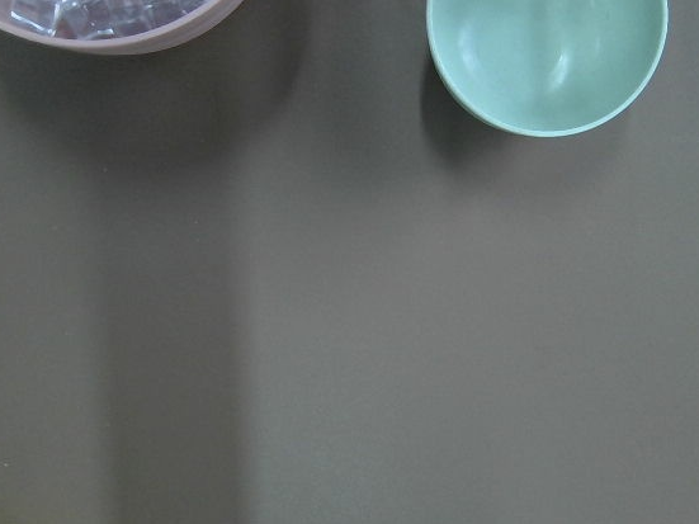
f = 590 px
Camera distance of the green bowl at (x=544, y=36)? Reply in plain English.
Roughly 15 inches.
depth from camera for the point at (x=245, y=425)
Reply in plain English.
The camera is 15 inches from the point at (x=245, y=425).
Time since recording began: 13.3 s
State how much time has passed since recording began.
13.3 seconds have passed since recording began.
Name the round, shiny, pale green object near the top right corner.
It is a bowl.
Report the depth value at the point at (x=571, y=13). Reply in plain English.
The camera is 14 inches from the point at (x=571, y=13).
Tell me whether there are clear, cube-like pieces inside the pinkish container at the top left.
Yes, there are clear, cube-like pieces inside it.
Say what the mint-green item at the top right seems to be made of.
It seems to be made of smooth, glossy plastic or ceramic.
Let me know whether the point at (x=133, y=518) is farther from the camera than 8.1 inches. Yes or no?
Yes.
